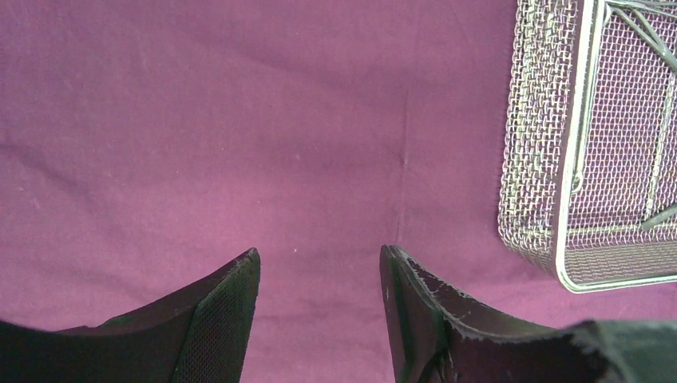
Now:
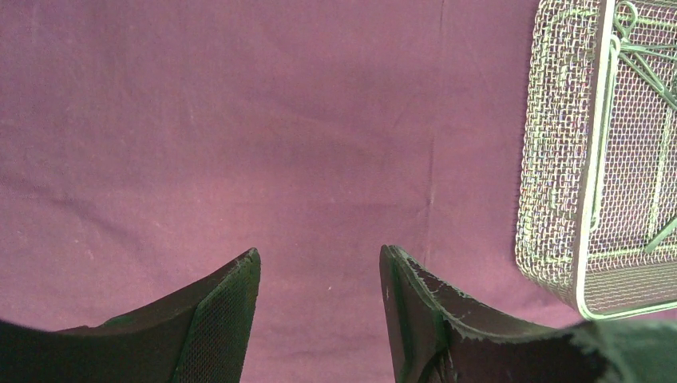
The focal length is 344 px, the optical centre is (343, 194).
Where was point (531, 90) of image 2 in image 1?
[516, 47]
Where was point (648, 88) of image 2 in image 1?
[649, 50]
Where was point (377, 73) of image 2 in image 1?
[346, 21]
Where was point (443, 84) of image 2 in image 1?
[419, 35]
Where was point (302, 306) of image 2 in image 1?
[264, 267]
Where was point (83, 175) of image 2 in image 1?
[27, 116]
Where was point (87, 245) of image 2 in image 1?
[33, 192]
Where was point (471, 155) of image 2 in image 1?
[450, 114]
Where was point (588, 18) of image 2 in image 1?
out of view
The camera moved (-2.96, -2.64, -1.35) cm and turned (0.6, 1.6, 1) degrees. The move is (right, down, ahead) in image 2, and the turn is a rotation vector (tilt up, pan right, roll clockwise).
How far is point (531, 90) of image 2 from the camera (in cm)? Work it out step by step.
Match in image 1: (516, 47)
Lens distortion: small
Without the rotation = (516, 47) rotated by (-0.6, -1.6, -1) degrees = (501, 50)
Parallax in y = 50 - 90 = -40 px
Pixels from centre = 50 - 194 = -144 px
Depth = (focal length * move down - pixels from centre * move ahead) / parallax = (344 * (-2.64) - (-144) * (-1.35)) / (-40) = (-908.16 - 194.4) / (-40) = -1102.56 / (-40) = 27.6 cm
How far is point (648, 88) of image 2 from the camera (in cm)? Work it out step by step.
Match in image 1: (649, 50)
Lens distortion: small
Without the rotation = (649, 50) rotated by (-0.6, -1.6, -1) degrees = (629, 52)
Parallax in y = 52 - 88 = -36 px
Pixels from centre = 52 - 194 = -142 px
Depth = (focal length * move down - pixels from centre * move ahead) / parallax = (344 * (-2.64) - (-142) * (-1.35)) / (-36) = (-908.16 - 191.7) / (-36) = -1099.86 / (-36) = 30.6 cm
